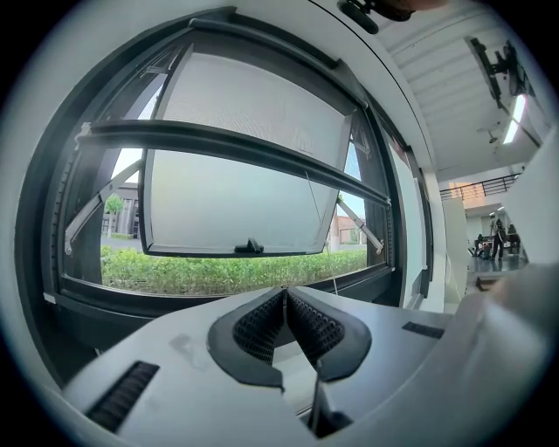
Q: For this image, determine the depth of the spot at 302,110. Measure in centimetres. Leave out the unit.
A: 47.7
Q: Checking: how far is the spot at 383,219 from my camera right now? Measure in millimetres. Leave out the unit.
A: 428
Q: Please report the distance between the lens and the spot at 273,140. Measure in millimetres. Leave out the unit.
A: 467
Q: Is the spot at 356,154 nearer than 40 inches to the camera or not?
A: yes
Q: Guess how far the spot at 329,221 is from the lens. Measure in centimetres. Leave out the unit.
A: 65.5
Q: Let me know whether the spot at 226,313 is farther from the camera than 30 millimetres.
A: yes
